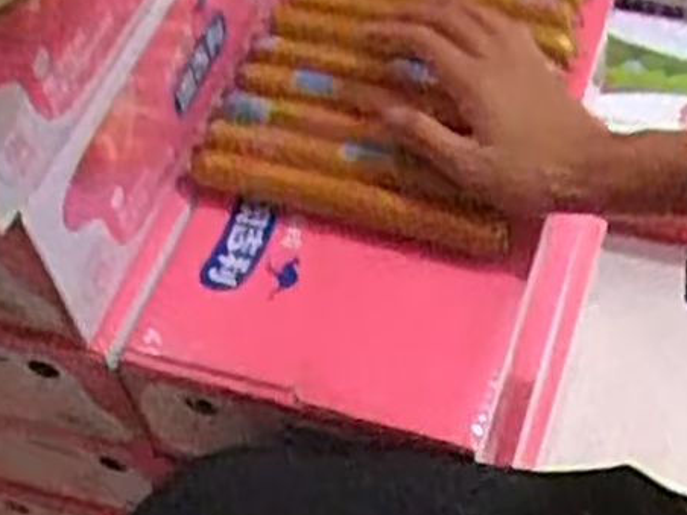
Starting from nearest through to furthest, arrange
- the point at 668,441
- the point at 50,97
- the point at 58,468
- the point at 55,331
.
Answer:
the point at 50,97 → the point at 55,331 → the point at 58,468 → the point at 668,441

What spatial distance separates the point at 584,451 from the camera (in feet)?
3.44

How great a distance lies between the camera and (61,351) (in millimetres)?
685

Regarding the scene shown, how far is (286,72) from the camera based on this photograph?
2.526 ft

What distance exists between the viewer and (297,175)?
0.71 meters

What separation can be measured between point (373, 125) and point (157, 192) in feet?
0.43

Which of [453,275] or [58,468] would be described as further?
[58,468]

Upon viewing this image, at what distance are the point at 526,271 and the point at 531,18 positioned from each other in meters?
0.16

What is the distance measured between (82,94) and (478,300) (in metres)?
0.26

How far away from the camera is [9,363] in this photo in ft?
2.37

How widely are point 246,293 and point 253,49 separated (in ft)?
0.57

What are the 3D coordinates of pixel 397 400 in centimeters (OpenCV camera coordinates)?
(3.3, 8.8, 75.0)

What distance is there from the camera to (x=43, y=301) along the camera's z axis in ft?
2.10

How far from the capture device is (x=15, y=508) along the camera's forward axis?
0.94 meters

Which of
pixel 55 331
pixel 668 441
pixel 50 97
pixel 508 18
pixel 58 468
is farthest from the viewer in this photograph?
pixel 668 441

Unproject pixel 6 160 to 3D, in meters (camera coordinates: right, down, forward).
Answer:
(-0.149, -0.043, 0.553)

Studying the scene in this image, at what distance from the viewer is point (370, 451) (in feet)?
1.98

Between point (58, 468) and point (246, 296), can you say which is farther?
point (58, 468)

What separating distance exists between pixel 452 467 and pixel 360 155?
197mm

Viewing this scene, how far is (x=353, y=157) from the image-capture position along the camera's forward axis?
0.71 m

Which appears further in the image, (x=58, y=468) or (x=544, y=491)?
(x=58, y=468)

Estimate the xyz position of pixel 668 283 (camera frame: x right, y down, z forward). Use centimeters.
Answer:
(29.0, 2.3, 107.0)

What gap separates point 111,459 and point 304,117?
260 millimetres
